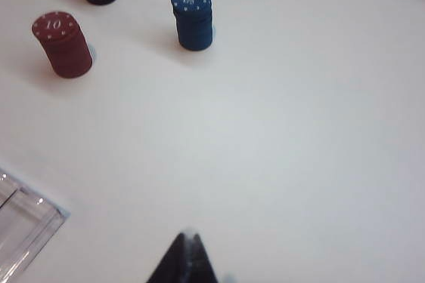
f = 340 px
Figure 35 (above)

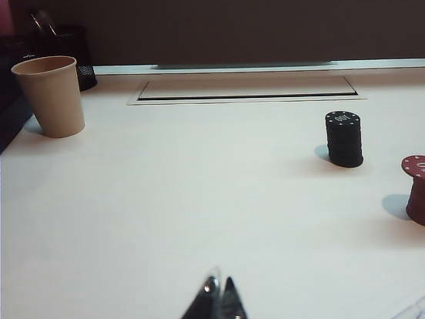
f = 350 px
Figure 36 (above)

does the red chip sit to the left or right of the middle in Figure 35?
left
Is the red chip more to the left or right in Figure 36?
right
